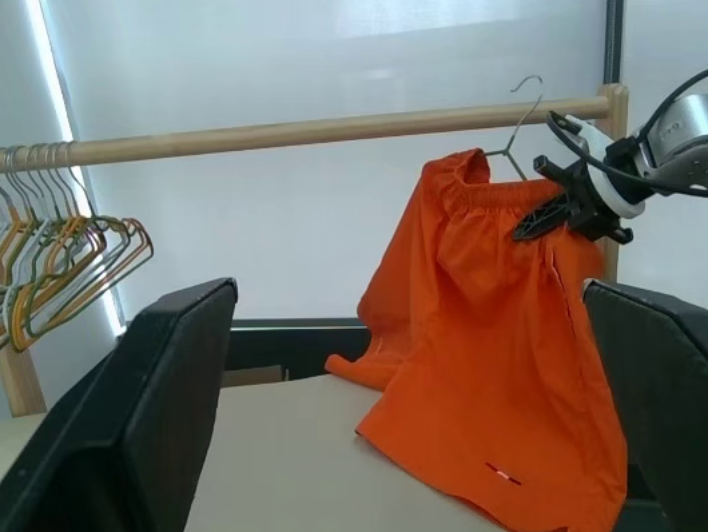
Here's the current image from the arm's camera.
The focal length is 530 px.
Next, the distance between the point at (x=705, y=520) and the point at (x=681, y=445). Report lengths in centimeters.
1.0 centimeters.

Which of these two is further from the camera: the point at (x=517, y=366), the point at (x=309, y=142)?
The point at (x=309, y=142).

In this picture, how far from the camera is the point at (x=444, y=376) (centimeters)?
55.2 centimeters.

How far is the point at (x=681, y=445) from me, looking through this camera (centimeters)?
7.5 centimeters.

